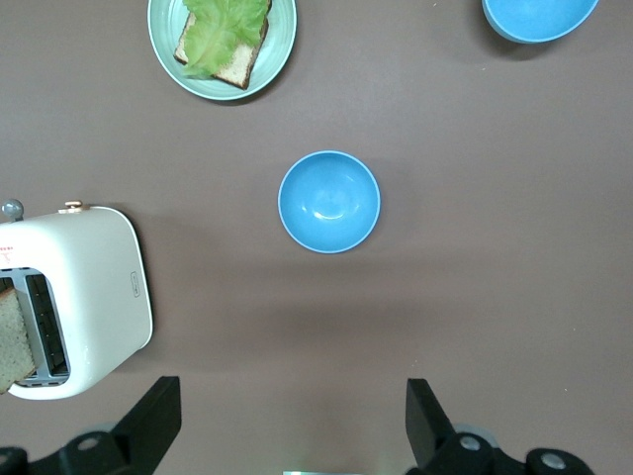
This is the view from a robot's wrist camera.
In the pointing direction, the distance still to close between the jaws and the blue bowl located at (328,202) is 38.8 cm.
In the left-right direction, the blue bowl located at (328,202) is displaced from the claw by 2.3 cm to the right.
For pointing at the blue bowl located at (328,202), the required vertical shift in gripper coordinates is up.
